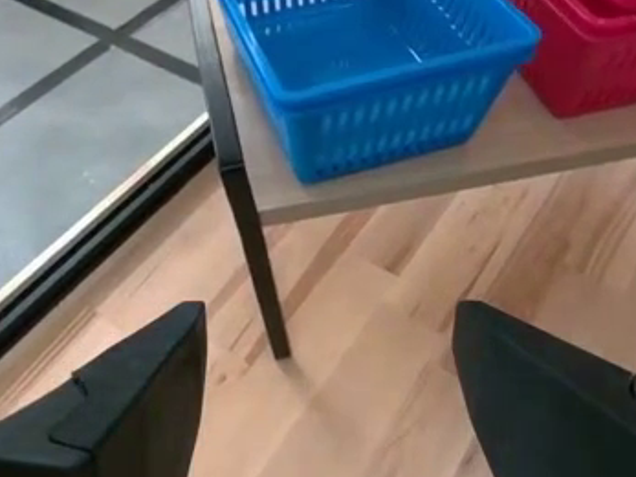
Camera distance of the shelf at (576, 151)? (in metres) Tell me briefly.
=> Looks like 0.293m.
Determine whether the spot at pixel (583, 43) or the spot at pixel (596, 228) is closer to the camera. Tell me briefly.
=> The spot at pixel (583, 43), it seems.
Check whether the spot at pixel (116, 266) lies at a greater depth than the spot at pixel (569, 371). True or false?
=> true
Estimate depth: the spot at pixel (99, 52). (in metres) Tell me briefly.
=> I'd say 2.026m.
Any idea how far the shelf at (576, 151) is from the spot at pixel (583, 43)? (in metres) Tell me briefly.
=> It comes to 0.054m.
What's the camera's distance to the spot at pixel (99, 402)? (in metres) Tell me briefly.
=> Roughly 0.066m.
